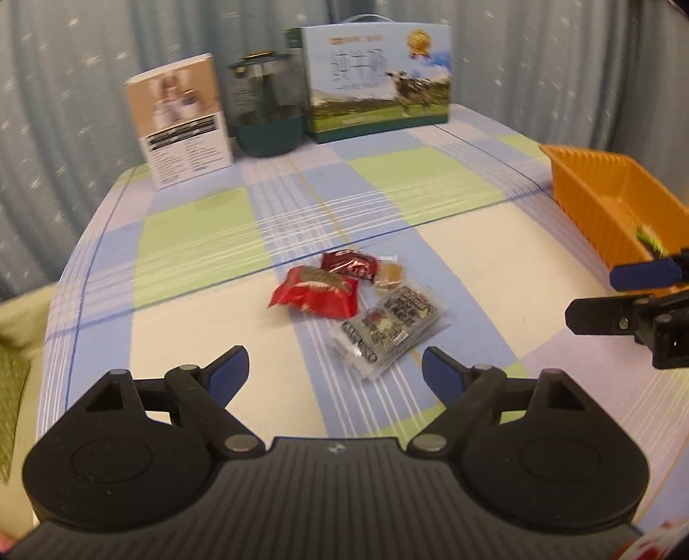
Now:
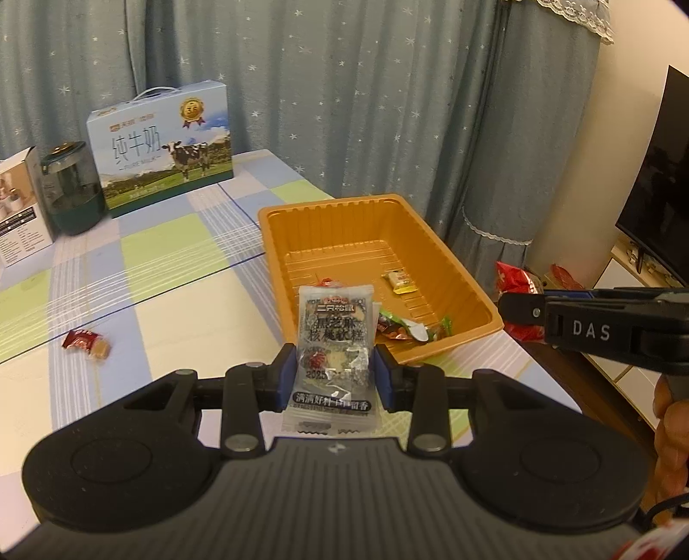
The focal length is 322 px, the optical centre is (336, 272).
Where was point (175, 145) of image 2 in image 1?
[400, 75]
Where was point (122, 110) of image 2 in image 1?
[343, 24]
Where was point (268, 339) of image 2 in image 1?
[583, 272]
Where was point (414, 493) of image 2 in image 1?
on the gripper
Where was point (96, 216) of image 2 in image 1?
[296, 140]
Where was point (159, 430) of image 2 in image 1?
on the gripper
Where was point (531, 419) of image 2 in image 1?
on the gripper
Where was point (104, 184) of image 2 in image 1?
[316, 102]
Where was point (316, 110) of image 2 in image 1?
[496, 75]
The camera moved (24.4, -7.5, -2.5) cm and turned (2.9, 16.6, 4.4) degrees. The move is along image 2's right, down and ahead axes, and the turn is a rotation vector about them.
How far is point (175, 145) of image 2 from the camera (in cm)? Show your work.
Same point in image 1: (400, 75)
Lens distortion: too large to triangulate
Estimated depth: about 51.7 cm
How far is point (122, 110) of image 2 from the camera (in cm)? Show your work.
Same point in image 1: (343, 24)
Lens distortion: too large to triangulate
Estimated depth: about 41.3 cm
